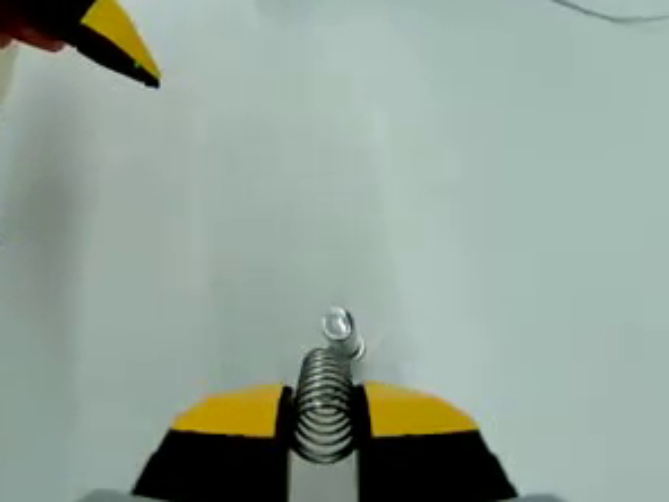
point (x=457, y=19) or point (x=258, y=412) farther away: point (x=457, y=19)
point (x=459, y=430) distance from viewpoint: 8.5 cm
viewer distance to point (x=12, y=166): 27.3 cm
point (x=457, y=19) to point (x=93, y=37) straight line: 23.0 cm
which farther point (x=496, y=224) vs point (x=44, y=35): point (x=496, y=224)
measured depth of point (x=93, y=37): 16.8 cm
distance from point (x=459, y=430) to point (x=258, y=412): 3.9 cm
